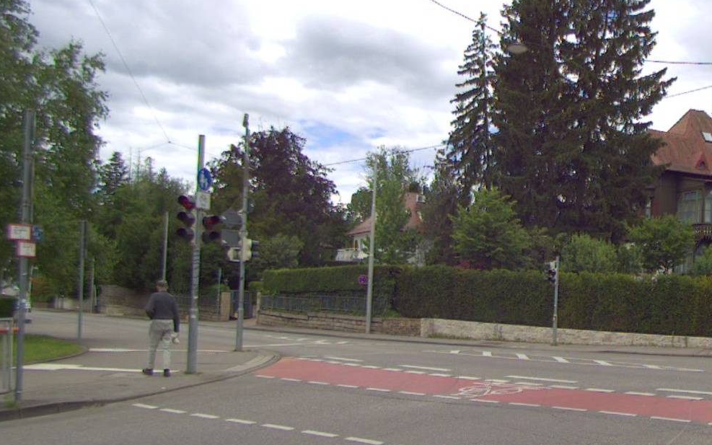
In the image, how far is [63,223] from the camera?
69.1 feet

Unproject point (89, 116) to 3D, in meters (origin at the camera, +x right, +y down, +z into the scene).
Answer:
(-7.73, -2.94, 23.29)

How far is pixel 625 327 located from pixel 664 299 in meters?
1.81

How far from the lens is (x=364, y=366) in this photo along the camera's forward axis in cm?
1410

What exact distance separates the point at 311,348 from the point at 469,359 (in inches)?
192

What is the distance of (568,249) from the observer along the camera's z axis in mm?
35001

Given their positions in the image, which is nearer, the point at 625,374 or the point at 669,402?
the point at 669,402

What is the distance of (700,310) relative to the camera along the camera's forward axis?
81.5ft

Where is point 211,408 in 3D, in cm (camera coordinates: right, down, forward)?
(-184, 233, 953)

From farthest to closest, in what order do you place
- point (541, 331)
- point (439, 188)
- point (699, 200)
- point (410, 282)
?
point (439, 188) → point (699, 200) → point (410, 282) → point (541, 331)

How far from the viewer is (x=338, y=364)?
46.9 ft

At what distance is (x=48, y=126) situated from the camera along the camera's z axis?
72.1 feet

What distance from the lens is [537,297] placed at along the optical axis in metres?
29.2

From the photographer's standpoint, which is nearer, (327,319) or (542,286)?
(542,286)

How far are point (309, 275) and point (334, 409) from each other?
31.0 m

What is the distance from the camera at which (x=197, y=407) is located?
372 inches

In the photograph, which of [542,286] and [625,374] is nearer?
[625,374]

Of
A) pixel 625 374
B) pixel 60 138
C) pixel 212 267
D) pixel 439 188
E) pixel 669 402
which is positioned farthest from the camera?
pixel 439 188

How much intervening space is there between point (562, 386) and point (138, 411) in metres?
6.05

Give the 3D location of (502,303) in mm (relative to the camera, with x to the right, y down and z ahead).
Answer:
(6395, 3369, 30438)

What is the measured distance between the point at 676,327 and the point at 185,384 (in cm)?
2029

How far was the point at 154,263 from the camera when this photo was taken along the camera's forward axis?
6331 cm

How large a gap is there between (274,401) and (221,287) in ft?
139
